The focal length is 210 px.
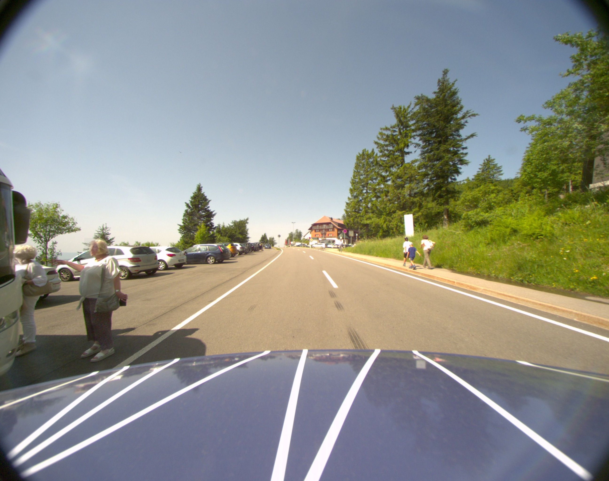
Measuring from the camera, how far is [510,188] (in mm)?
70436

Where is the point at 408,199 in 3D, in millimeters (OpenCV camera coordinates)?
(14600, -6217, 30299)

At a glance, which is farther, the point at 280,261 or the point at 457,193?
the point at 457,193

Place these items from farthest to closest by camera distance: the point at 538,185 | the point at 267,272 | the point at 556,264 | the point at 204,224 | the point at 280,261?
the point at 204,224, the point at 538,185, the point at 280,261, the point at 267,272, the point at 556,264

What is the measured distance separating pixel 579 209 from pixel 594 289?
13.7ft

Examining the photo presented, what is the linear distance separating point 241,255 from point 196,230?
40.1 feet

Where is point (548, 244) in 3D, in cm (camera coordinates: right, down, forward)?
(860, 5, 758)

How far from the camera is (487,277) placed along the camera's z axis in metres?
8.57

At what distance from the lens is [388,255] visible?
734 inches

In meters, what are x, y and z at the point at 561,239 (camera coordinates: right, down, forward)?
(8.83, -0.12, 7.39)

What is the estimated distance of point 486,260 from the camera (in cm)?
919

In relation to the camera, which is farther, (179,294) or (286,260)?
(286,260)

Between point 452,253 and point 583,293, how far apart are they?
5.68 metres

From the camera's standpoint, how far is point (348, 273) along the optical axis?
10.6 m

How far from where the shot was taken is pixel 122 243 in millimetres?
33042

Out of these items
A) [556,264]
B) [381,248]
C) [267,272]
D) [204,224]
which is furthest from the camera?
[204,224]

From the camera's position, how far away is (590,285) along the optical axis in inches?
219

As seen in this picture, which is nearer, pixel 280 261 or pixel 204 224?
pixel 280 261

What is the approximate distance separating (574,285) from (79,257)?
11132 mm

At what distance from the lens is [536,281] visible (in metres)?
6.76

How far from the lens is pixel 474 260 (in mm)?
9551

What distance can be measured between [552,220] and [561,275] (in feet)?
9.87

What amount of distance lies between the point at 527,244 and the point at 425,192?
25461 mm
